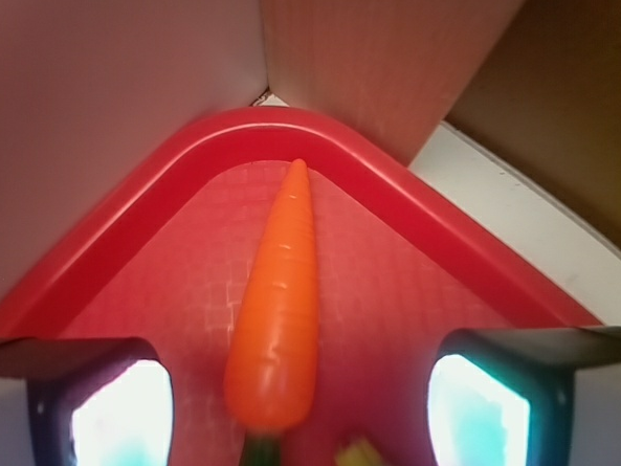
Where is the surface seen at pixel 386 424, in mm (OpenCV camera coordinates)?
(27, 67, 118)

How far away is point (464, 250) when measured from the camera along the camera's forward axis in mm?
126

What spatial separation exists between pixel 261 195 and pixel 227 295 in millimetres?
43

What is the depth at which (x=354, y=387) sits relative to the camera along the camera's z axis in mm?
121

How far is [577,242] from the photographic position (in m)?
0.148

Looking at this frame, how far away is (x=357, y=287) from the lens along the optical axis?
5.20 inches

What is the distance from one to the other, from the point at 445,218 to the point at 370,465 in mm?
88

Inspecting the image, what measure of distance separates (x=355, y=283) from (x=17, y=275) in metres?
0.121

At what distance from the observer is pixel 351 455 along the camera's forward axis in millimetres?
113

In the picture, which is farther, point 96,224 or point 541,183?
point 541,183

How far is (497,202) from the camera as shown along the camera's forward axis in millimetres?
149

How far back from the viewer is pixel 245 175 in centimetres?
14.4

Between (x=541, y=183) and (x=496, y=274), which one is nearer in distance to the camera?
(x=496, y=274)

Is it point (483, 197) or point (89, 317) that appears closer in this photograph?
point (89, 317)

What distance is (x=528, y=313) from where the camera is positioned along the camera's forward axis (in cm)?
12.4

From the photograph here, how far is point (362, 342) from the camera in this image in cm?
12.6

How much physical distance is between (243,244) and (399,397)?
3.16 inches

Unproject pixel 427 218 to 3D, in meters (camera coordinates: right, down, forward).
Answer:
(0.043, -0.005, 0.129)

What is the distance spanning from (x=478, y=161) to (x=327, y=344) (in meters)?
0.102

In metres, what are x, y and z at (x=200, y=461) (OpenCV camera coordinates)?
(-0.037, 0.078, 0.111)
